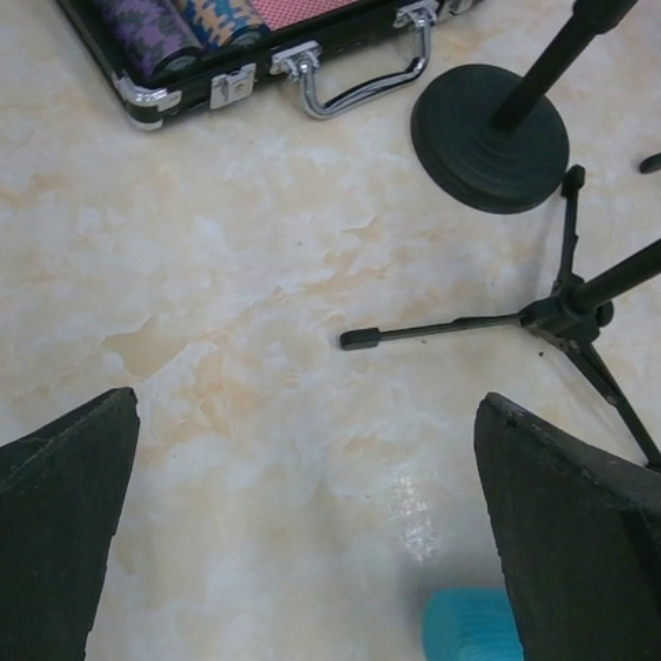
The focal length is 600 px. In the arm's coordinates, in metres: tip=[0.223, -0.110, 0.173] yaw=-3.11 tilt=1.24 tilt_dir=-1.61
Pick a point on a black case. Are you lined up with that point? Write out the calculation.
Black case: pixel (215, 83)
Going straight down, the gripper lands at: (235, 481)
Gap right in the image: about -0.024 m
Gap up in the image: about 0.212 m
Image right, in the arm's axes = (cos(yaw), sin(yaw)) = (cos(-3.11), sin(-3.11)) = (-1.000, -0.032)
Image up, in the arm's axes = (-sin(yaw), cos(yaw)) = (0.032, -1.000)
Move = gap right * image right + gap up * image up = -0.024 * (-1.000, -0.032) + 0.212 * (0.032, -1.000) = (0.031, -0.211) m
Goal = tip + move = (0.223, -0.110) + (0.031, -0.211) = (0.254, -0.321) m
Length of the move = sqrt(0.031^2 + (-0.211)^2) = 0.213 m
Lined up (within 0.02 m)? 0.213 >= 0.02, so no
